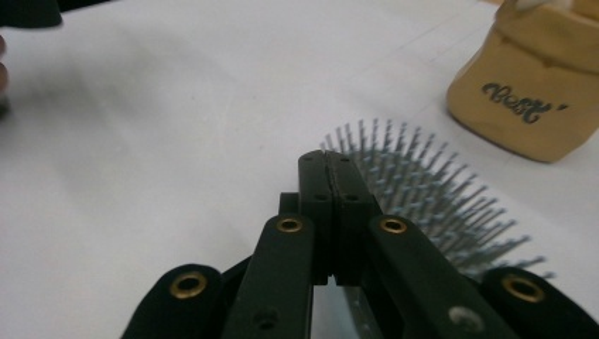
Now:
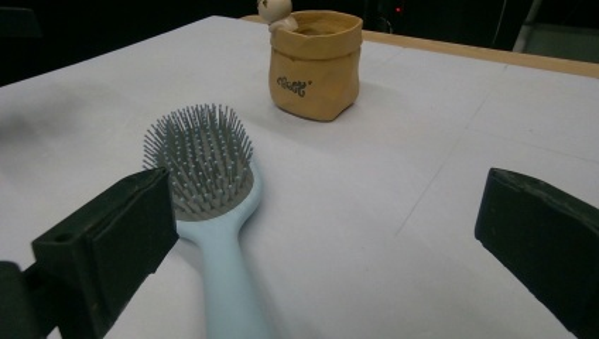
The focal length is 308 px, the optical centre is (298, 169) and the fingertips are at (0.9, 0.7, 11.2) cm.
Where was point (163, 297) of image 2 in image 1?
out of view
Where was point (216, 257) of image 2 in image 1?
out of view
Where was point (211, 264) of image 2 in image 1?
out of view
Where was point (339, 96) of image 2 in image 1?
[587, 134]
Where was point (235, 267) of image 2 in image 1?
out of view
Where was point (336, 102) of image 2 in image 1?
[580, 141]
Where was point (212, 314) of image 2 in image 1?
out of view
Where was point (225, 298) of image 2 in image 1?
out of view
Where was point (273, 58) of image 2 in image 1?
[491, 49]
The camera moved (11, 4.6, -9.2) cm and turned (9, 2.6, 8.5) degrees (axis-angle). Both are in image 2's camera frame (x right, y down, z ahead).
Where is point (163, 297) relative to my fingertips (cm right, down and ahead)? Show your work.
In image 1: out of view, so can't triangulate
Depth by eye ≈ 16.2 cm
Right of the camera = (x − centre x) × depth / focal length = (163 − 298) × 16.2 / 308 = -7.1 cm
Down from the camera = (y − centre y) × depth / focal length = (297 − 169) × 16.2 / 308 = 6.7 cm
Offset = (right, down, depth) − fingertips = (-7.1, 6.7, 16.2) − (0.9, 0.7, 11.2) = (-8.0, 6.0, 5.0) cm
Between the fingers? no
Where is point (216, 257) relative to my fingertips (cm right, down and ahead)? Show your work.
In image 1: out of view, so can't triangulate
Depth by eye ≈ 16.3 cm
Right of the camera = (x − centre x) × depth / focal length = (216 − 298) × 16.3 / 308 = -4.3 cm
Down from the camera = (y − centre y) × depth / focal length = (257 − 169) × 16.3 / 308 = 4.7 cm
Offset = (right, down, depth) − fingertips = (-4.3, 4.7, 16.3) − (0.9, 0.7, 11.2) = (-5.2, 4.0, 5.1) cm
Between the fingers? no
